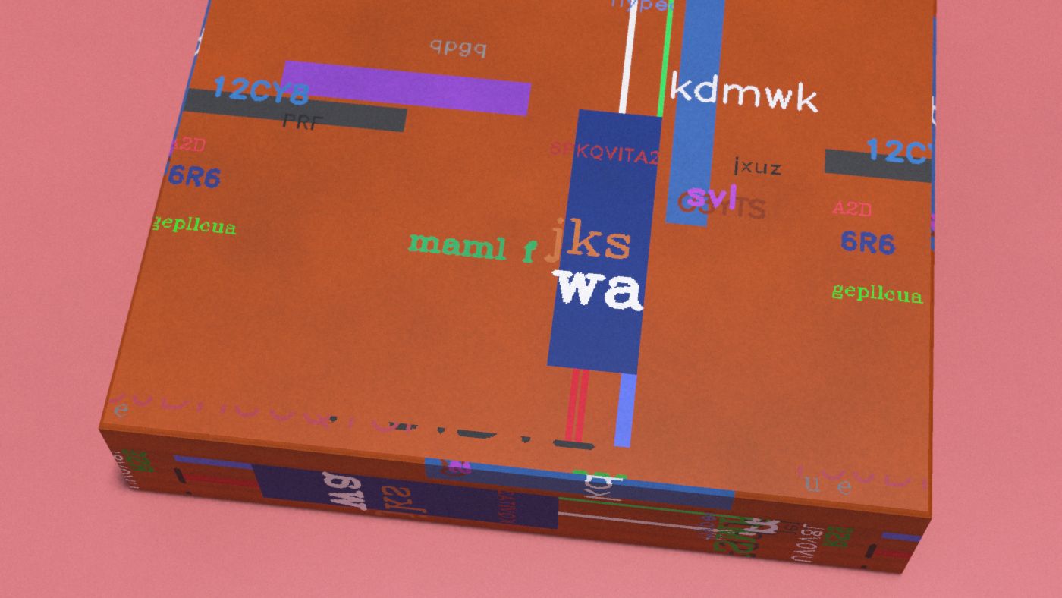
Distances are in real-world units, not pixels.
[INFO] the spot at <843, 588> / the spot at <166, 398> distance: 4.7 inches
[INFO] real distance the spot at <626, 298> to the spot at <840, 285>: 1.4 inches
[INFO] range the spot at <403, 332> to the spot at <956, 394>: 4.0 inches
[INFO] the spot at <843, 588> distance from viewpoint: 11.7 inches
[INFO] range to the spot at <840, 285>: 11.6 inches
